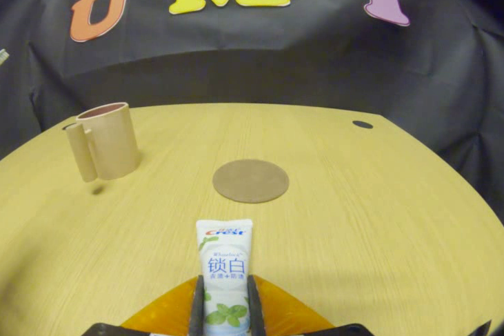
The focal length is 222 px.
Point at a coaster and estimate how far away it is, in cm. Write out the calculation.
Pixel: (250, 180)
Opposite edges: (213, 180), (288, 180)
Size in the image = 288 - 213 = 75 px
Physical size ≈ 9.1 cm
Distance = focal length · physical size / size in the image = 222 · 9.1 / 75 = 26.9 cm
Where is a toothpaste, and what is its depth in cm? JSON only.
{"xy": [224, 275], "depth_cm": 12.9}
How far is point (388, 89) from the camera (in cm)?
44.0
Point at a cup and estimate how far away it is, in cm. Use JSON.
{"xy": [110, 140], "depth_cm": 23.4}
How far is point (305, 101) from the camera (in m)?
0.546
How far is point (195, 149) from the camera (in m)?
0.337
